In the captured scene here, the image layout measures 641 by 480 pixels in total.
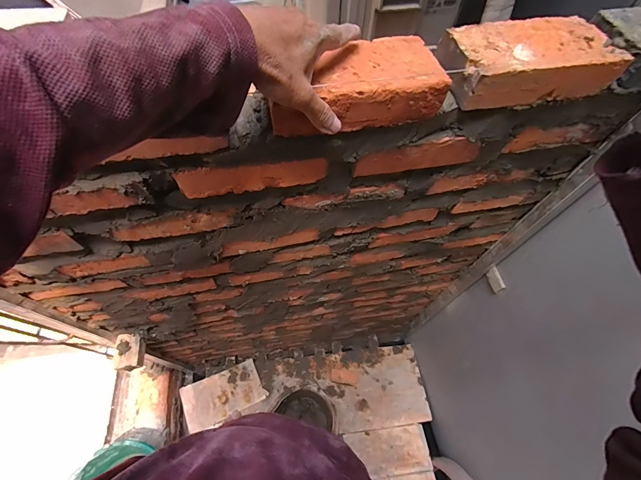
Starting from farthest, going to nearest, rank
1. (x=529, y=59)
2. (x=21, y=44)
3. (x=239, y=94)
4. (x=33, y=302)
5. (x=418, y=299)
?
(x=418, y=299), (x=33, y=302), (x=529, y=59), (x=239, y=94), (x=21, y=44)

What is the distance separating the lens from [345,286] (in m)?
0.821

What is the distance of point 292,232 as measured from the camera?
523mm

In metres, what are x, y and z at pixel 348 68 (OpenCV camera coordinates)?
(0.030, -0.185, 0.341)

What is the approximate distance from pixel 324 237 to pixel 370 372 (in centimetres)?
98.3

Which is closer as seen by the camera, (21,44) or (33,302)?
(21,44)

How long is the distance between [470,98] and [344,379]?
3.941ft

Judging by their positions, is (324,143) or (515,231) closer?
(324,143)

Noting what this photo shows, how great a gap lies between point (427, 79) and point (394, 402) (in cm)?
128.7

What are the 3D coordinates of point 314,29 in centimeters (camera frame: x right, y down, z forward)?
(-0.6, -18.9, 28.4)

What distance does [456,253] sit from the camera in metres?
0.767

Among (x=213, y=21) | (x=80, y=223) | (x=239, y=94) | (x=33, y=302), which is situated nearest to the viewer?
(x=213, y=21)

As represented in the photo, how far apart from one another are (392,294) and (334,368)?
0.549m

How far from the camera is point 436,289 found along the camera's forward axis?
3.297 ft

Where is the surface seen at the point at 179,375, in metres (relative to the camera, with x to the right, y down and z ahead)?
(-0.579, 0.559, 1.273)

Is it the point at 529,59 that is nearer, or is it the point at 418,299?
the point at 529,59

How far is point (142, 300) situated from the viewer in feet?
2.078

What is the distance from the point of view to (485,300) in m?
0.867

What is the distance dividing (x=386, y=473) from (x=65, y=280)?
1240 millimetres

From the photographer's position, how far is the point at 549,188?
573 millimetres

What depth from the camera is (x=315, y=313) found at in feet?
3.264

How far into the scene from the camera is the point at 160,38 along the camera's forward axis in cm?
19.9

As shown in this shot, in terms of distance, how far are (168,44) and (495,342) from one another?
95.0 cm
